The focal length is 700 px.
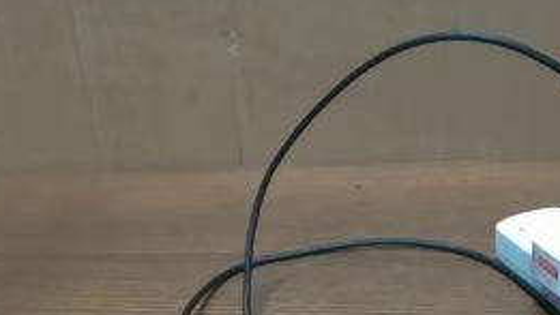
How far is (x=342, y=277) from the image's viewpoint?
47.0cm

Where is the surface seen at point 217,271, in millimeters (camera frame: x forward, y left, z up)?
(492, 44, -81)

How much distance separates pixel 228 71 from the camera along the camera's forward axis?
24.76 inches

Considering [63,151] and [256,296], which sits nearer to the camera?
[256,296]

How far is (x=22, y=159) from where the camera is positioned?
709 millimetres

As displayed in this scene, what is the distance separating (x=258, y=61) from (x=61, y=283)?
25.5 cm

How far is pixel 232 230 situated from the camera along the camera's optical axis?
21.57 inches

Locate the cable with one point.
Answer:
(262,191)

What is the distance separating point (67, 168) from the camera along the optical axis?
27.62 inches

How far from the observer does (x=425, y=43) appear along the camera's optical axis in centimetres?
58.0

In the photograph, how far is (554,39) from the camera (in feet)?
1.852

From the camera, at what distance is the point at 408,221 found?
0.529 metres

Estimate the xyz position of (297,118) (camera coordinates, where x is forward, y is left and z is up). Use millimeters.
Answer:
(634, -15, 34)

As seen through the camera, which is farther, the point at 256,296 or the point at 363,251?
the point at 363,251

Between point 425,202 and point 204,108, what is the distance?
0.222 m

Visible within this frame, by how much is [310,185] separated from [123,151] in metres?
0.196

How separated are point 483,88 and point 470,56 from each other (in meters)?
0.030

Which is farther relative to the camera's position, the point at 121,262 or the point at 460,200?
the point at 460,200
